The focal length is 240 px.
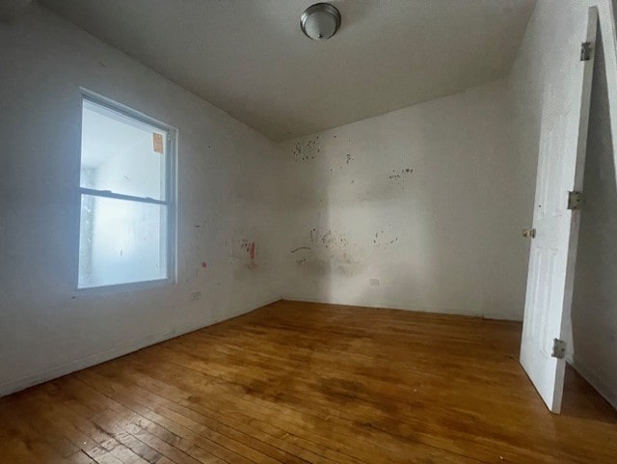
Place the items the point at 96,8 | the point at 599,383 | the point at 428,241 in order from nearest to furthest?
the point at 599,383, the point at 96,8, the point at 428,241

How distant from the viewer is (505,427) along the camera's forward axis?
117 cm

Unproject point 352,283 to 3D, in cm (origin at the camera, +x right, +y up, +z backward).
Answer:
(67, -78, -371)

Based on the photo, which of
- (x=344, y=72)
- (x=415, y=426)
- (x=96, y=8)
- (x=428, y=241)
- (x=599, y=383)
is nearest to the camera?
(x=415, y=426)

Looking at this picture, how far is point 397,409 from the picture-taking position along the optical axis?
132cm

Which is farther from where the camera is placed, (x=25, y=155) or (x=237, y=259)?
(x=237, y=259)

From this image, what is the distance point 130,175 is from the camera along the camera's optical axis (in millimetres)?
2354

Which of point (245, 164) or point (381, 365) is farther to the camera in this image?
point (245, 164)

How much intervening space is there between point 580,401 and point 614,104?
1537 mm

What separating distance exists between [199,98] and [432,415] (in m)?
3.60

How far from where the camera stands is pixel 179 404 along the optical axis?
1.42 m

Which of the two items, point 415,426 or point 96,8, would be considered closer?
point 415,426

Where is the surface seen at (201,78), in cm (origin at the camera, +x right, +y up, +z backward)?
(-114, 163, -259)

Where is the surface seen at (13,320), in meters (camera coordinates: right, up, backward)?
(-1.90, -0.57, -1.57)

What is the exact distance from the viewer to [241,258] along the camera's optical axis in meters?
3.47

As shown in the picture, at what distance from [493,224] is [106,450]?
12.3 feet

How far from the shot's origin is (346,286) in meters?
3.75

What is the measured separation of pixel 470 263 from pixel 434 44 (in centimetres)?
240

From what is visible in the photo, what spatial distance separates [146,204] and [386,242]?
9.66 feet

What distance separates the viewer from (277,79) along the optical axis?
266cm

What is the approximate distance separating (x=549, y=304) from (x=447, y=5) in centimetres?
221

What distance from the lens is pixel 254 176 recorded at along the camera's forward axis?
3760 mm

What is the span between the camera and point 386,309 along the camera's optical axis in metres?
3.39
